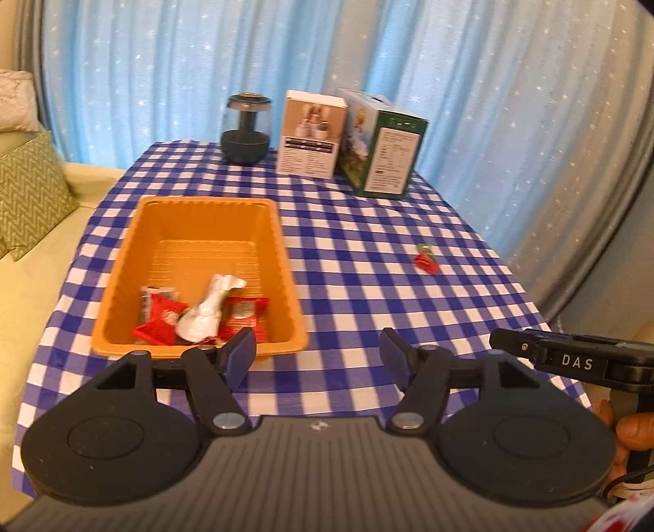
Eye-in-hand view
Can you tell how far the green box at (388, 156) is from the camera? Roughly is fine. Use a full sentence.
In this image, the depth of the green box at (388, 156) is roughly 62 cm.
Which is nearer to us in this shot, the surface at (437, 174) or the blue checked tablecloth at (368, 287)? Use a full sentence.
In the comparison between the surface at (437, 174) and the blue checked tablecloth at (368, 287), the closer to the camera is the blue checked tablecloth at (368, 287).
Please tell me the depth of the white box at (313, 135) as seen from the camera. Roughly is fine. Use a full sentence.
The distance from the camera to the white box at (313, 135) comes out to 65 cm.
